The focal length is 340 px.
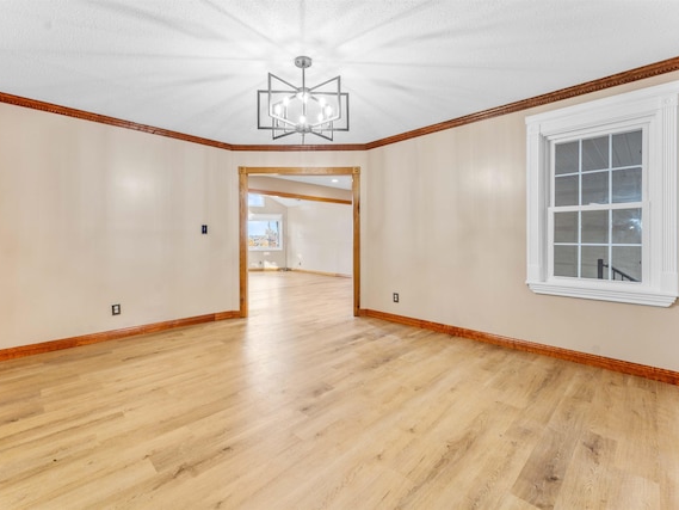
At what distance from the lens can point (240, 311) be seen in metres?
4.79

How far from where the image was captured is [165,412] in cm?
218

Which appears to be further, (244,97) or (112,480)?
(244,97)

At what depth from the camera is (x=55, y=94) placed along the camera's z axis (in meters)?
3.03

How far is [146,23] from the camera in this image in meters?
2.07

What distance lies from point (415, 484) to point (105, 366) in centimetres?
277

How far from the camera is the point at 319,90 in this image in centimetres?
308

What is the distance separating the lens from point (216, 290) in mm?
4605

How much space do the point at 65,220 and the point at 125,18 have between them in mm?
2306

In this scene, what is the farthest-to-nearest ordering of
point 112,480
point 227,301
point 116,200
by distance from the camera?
point 227,301
point 116,200
point 112,480

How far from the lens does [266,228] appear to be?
40.3ft

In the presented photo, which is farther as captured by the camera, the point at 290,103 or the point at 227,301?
the point at 227,301

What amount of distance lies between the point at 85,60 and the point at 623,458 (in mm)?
4262

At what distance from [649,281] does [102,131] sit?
537cm

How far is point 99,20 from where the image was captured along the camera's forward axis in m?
2.04

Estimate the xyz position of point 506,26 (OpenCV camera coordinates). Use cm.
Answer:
(107, -146, 223)

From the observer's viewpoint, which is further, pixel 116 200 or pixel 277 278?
pixel 277 278

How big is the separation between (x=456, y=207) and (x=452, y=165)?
49cm

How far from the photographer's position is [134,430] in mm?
1970

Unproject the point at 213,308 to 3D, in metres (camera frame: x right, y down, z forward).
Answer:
(-1.73, 0.73, 4.57)

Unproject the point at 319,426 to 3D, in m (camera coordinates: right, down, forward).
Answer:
(-0.13, 1.04, 2.07)

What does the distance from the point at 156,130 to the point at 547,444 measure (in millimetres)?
4669

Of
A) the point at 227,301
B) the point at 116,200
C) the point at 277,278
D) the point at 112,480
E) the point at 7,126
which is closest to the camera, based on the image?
the point at 112,480
